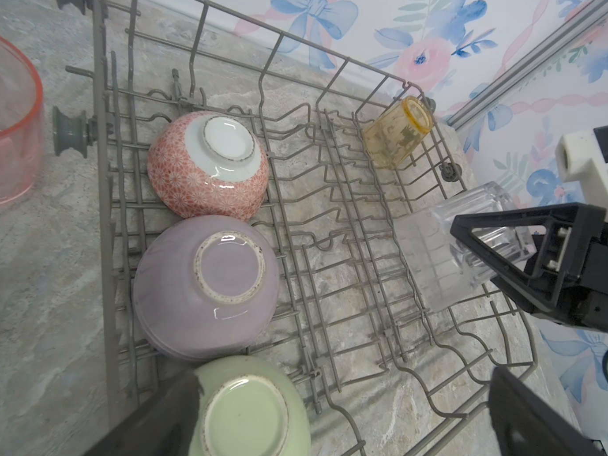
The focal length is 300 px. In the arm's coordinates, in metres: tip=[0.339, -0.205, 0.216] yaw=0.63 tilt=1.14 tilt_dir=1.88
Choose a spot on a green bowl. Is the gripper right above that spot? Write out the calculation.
Green bowl: pixel (248, 419)
Spot straight below the gripper: (226, 402)
Offset right in the image ≈ 0.014 m
Offset up in the image ≈ -0.008 m
Image right, in the arm's axes = (cos(yaw), sin(yaw)) = (cos(0.63), sin(0.63)) = (0.808, 0.589)
Image up, in the arm's axes = (-sin(yaw), cos(yaw)) = (-0.589, 0.808)
Move = offset right * image right + offset up * image up = 0.014 * (0.808, 0.589) + (-0.008) * (-0.589, 0.808) = (0.016, 0.002) m
Target = tip + move = (0.339, -0.205) + (0.016, 0.002) = (0.355, -0.203) m
Distance to move = sqrt(0.016^2 + 0.002^2) = 0.016 m
Lined up (within 0.02 m)? 0.016 < 0.02, so yes
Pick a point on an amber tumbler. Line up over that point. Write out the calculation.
Amber tumbler: pixel (397, 132)
Spot straight below the gripper: (226, 402)
Offset right in the image ≈ 0.195 m
Offset up in the image ≈ 0.340 m
Image right, in the arm's axes = (cos(yaw), sin(yaw)) = (cos(0.63), sin(0.63)) = (0.808, 0.589)
Image up, in the arm's axes = (-sin(yaw), cos(yaw)) = (-0.589, 0.808)
Move = offset right * image right + offset up * image up = 0.195 * (0.808, 0.589) + 0.340 * (-0.589, 0.808) = (-0.043, 0.390) m
Target = tip + move = (0.339, -0.205) + (-0.043, 0.390) = (0.296, 0.185) m
Distance to move = sqrt((-0.043)^2 + 0.390^2) = 0.392 m
Lined up before moving (within 0.02 m)? 0.392 >= 0.02, so no
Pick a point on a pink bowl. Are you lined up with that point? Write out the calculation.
Pink bowl: pixel (206, 166)
Spot straight below the gripper: (226, 402)
Offset right in the image ≈ -0.045 m
Offset up in the image ≈ 0.167 m
Image right, in the arm's axes = (cos(yaw), sin(yaw)) = (cos(0.63), sin(0.63)) = (0.808, 0.589)
Image up, in the arm's axes = (-sin(yaw), cos(yaw)) = (-0.589, 0.808)
Move = offset right * image right + offset up * image up = -0.045 * (0.808, 0.589) + 0.167 * (-0.589, 0.808) = (-0.135, 0.108) m
Target = tip + move = (0.339, -0.205) + (-0.135, 0.108) = (0.204, -0.097) m
Distance to move = sqrt((-0.135)^2 + 0.108^2) = 0.173 m
Lined up (within 0.02 m)? 0.173 >= 0.02, so no
